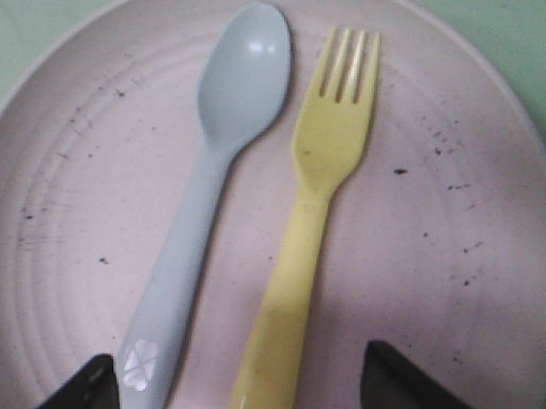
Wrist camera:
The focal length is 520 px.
Which way should you move, and how far in each direction, so you point directly at the fork at pixel column 308, row 266?
Answer:
0.8 inches right, then 0.0 inches up.
How much approach distance remains between the fingertips and the fork at pixel column 308, row 266?
Answer:
2.7 inches.
